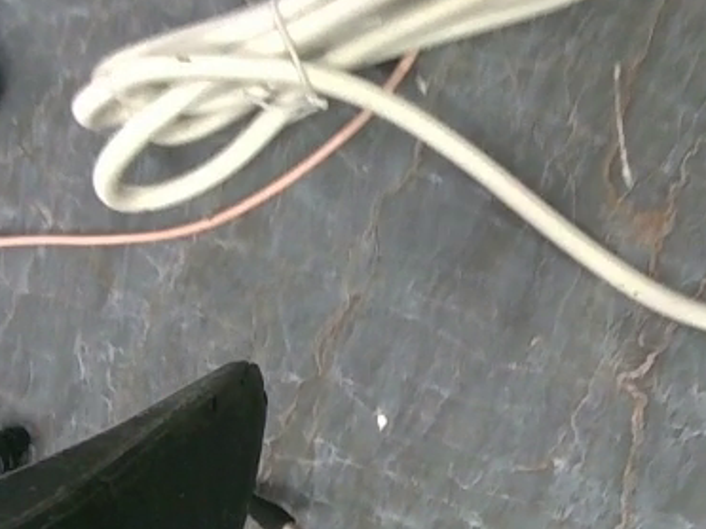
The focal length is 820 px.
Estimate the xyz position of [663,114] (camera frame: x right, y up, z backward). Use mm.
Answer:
(84, 41, -211)

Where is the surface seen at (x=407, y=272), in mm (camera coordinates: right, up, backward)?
(17, -2, -252)

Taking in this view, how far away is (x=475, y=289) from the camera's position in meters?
0.24

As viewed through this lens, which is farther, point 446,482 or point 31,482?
point 446,482

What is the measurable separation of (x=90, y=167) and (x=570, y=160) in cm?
16.3

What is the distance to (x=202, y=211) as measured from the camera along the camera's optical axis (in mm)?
279

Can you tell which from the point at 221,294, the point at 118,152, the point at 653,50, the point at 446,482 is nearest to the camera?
the point at 653,50

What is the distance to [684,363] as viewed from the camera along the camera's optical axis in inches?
8.68

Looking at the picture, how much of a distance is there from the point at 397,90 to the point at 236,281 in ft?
0.28

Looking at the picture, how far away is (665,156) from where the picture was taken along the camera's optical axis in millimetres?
213

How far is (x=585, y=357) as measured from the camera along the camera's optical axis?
23.3 cm

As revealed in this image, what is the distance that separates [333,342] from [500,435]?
0.06 meters

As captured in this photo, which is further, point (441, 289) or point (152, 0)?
point (152, 0)

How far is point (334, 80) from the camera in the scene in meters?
0.22

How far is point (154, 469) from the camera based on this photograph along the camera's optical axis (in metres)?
0.11

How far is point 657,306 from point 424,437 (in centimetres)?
8.7

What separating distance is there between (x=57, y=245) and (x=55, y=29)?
0.238ft

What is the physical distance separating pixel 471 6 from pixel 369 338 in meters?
0.11

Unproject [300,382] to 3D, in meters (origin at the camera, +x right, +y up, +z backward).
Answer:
(-0.016, -0.039, -0.276)

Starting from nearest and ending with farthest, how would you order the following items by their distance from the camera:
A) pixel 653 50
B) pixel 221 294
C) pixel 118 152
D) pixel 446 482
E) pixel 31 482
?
pixel 31 482
pixel 653 50
pixel 118 152
pixel 446 482
pixel 221 294

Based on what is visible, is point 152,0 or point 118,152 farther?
point 152,0

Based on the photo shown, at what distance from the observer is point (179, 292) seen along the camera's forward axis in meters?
0.29

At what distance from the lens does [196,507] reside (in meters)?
0.12
